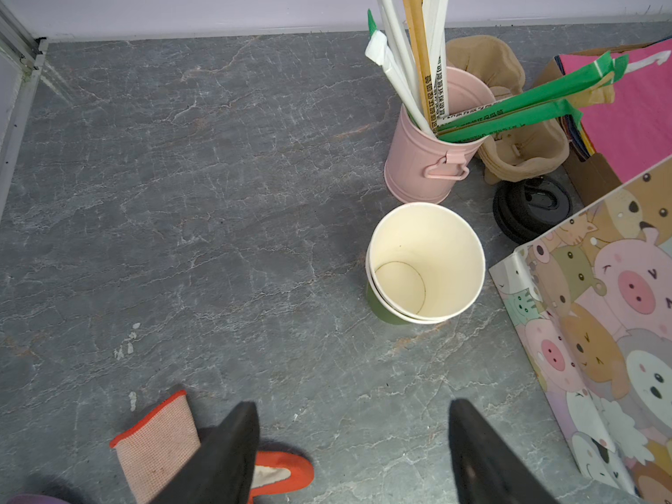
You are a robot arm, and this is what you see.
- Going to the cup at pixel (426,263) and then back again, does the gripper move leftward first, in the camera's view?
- No.
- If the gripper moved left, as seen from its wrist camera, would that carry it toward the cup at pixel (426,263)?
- No.
